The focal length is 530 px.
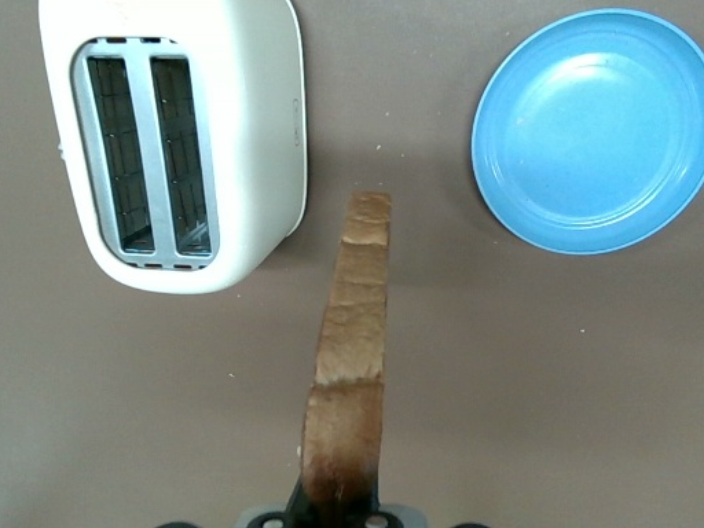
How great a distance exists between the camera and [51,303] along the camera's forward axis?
0.61 meters

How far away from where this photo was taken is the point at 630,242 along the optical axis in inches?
17.82

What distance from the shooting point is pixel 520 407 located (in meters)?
0.56

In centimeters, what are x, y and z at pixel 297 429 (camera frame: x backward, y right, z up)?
(-61.7, -6.3, -19.3)

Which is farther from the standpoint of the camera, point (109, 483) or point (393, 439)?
point (109, 483)

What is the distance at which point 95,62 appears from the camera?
0.35 meters

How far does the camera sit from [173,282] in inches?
15.14

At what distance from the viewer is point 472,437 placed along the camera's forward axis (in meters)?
0.58

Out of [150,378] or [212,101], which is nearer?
[212,101]

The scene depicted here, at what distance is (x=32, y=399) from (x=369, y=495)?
674mm

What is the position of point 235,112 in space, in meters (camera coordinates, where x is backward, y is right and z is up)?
(-0.338, -0.072, 0.095)

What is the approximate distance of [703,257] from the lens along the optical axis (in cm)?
47.5

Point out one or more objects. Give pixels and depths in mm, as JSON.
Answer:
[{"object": "toaster", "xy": [245, 112], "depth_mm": 343}]

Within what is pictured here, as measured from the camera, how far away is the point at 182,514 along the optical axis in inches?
27.47

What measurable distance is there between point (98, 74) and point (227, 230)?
0.420ft

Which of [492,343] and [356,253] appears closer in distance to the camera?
[356,253]

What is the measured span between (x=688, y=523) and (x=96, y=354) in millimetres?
707

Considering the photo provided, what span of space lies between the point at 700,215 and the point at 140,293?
21.99 inches
